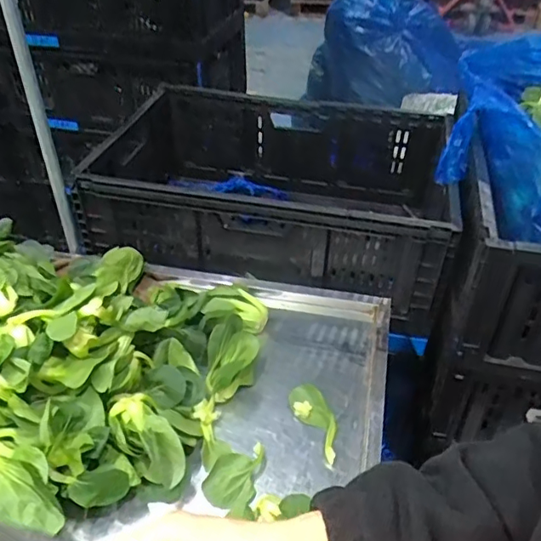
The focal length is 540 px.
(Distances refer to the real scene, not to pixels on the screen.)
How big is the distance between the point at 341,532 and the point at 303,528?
0.081 feet

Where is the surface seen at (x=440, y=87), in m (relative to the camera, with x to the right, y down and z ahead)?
(0.526, -0.568, 1.667)

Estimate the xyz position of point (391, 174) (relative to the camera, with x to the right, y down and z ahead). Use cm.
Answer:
(25.7, -20.3, 114.1)

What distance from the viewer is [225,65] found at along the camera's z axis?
1325 mm

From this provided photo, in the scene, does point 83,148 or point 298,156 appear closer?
point 298,156

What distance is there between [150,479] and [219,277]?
349 mm

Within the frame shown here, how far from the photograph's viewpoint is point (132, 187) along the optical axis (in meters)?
0.815

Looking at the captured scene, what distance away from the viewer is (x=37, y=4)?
1162mm

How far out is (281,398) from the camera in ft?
2.354

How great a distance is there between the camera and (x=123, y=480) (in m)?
0.569

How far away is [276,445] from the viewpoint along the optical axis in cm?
66.4

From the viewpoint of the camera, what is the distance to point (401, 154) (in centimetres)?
109.4

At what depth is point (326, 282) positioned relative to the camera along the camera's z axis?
843 millimetres

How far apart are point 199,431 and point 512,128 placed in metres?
0.617

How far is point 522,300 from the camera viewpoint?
2.279 feet

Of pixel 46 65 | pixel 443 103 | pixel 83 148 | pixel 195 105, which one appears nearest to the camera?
pixel 195 105

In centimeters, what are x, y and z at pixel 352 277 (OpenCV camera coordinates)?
(14.1, 1.2, 92.4)

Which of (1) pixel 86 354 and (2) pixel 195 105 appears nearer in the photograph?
(1) pixel 86 354

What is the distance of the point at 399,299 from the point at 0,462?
1.937 feet

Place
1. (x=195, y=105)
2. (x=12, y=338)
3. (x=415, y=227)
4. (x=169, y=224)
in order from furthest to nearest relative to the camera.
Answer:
(x=195, y=105), (x=169, y=224), (x=415, y=227), (x=12, y=338)

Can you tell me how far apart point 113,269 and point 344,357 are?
0.359 metres

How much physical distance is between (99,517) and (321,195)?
0.808 metres

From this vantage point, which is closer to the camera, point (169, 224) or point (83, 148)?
point (169, 224)
